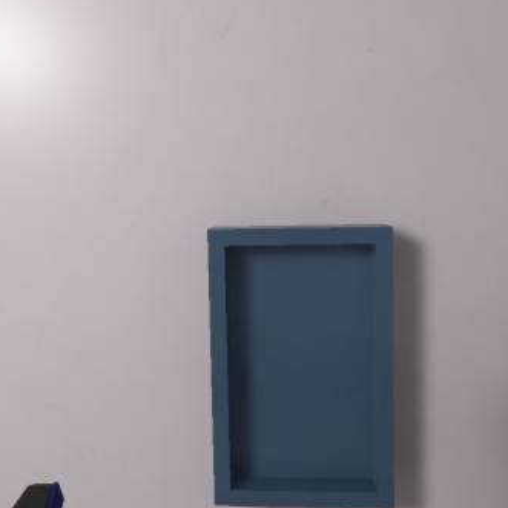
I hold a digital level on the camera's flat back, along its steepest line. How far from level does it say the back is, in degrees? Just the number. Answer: 8
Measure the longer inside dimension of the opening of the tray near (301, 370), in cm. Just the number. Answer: 7
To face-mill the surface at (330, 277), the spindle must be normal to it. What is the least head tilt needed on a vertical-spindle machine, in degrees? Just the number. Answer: 0
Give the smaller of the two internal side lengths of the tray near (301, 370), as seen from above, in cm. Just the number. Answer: 4
